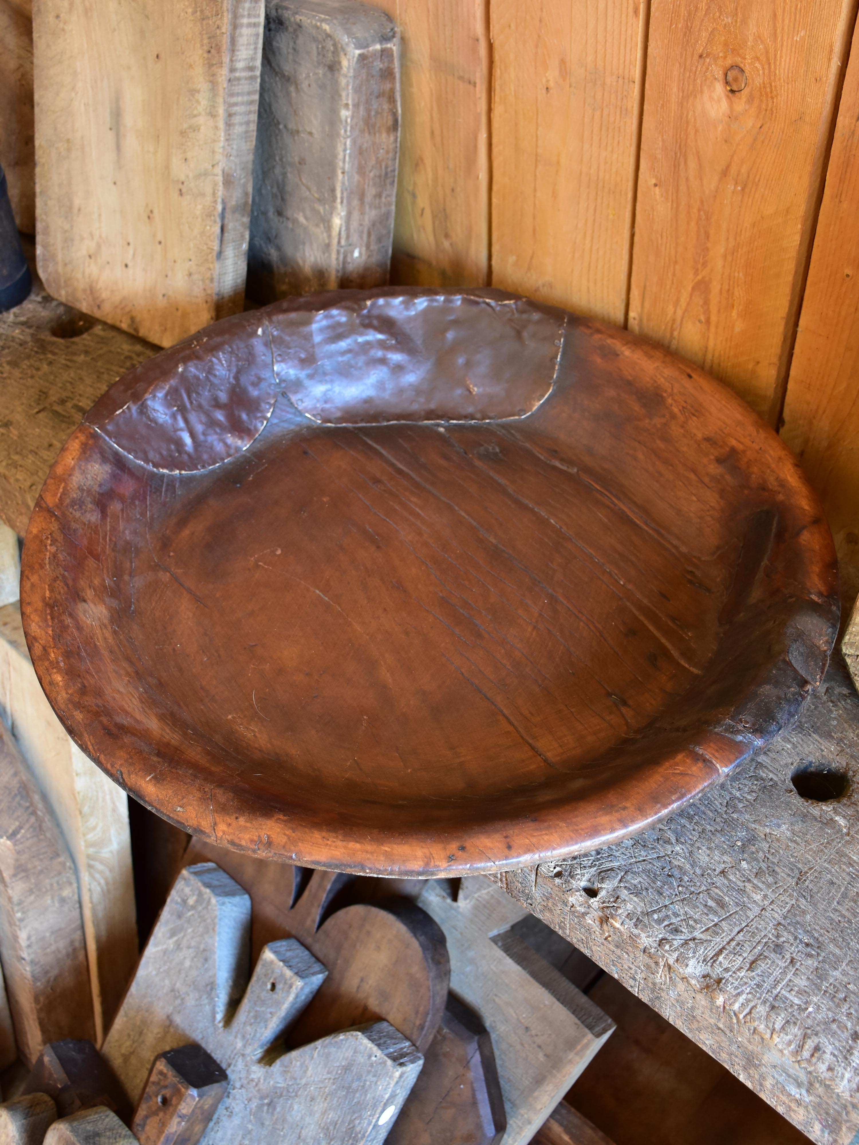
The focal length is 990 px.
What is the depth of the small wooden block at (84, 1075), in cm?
111.3
